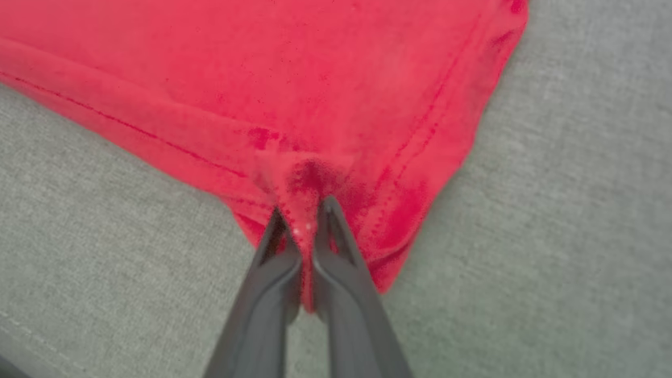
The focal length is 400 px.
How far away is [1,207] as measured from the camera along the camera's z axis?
14.1 centimetres

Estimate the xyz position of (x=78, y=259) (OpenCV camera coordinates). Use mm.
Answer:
(-94, 26, 136)

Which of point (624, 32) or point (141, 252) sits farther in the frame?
point (624, 32)

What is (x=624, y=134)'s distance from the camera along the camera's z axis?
14.1cm

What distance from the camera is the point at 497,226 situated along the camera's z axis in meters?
0.13

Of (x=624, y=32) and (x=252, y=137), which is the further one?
(x=624, y=32)

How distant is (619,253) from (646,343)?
0.03m

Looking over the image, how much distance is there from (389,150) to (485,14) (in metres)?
0.07

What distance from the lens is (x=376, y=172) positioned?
13.1cm

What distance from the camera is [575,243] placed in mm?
130

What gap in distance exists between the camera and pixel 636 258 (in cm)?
12.9

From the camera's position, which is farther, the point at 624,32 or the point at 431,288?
the point at 624,32

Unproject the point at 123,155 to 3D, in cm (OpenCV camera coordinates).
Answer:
(-8.0, -1.3, 14.2)

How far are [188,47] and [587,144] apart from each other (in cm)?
15.0

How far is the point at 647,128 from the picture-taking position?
0.464 ft

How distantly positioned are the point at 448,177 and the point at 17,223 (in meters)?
0.16

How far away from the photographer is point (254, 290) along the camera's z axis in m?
0.07

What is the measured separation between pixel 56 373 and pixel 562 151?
0.19 metres

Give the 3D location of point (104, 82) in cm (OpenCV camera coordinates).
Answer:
(-8.8, -4.1, 14.1)

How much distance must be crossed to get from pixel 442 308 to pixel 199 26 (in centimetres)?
13.8

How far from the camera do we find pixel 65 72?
5.64 inches
